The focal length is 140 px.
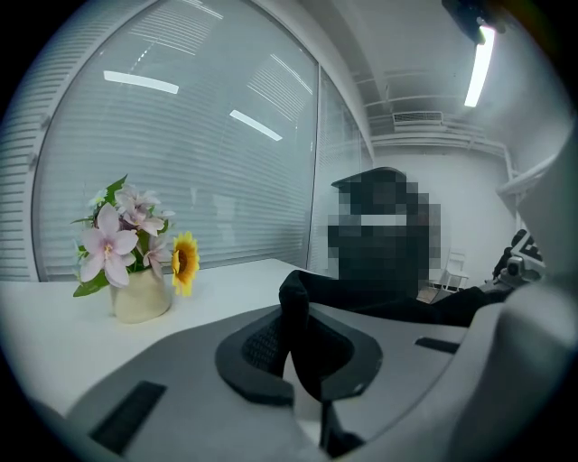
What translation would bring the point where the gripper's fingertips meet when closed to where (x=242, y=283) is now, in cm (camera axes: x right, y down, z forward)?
(-13.1, 8.0, 21.0)

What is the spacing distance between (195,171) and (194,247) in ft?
0.895

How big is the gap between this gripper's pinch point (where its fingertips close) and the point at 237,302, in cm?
19.2

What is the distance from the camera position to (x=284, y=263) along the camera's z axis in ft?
1.732

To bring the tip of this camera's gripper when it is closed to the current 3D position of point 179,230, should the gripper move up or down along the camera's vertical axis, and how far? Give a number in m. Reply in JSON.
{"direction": "up", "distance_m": 0.055}

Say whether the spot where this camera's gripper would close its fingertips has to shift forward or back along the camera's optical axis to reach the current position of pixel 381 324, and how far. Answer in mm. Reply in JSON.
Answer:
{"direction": "back", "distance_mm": 52}

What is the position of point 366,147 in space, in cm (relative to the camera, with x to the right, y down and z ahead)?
(125.7, -141.1, 189.9)

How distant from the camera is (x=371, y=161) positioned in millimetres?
2294

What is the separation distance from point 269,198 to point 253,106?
39.6cm

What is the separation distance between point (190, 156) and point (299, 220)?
22.32 inches

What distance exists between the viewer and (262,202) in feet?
1.777

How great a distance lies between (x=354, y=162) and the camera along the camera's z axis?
4.658ft

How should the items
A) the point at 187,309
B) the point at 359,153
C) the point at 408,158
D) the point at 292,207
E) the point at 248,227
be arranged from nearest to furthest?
1. the point at 187,309
2. the point at 248,227
3. the point at 292,207
4. the point at 359,153
5. the point at 408,158

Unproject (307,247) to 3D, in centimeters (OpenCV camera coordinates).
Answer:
(9.6, 9.8, 79.4)

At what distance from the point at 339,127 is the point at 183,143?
4.212ft

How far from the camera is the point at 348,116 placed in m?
1.254

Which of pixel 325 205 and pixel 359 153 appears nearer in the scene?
pixel 325 205

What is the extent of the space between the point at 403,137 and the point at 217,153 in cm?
307.6

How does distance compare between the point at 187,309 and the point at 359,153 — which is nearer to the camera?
the point at 187,309

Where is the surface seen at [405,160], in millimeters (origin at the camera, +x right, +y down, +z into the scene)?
(2262, -1419, 2046)

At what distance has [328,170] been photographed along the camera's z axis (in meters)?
0.909

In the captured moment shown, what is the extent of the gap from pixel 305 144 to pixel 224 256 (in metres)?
0.711

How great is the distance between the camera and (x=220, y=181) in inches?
15.80

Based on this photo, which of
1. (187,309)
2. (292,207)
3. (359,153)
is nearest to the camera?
(187,309)

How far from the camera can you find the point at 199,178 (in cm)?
34.6

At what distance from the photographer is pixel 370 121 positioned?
83.20 inches

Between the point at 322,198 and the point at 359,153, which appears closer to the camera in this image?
the point at 322,198
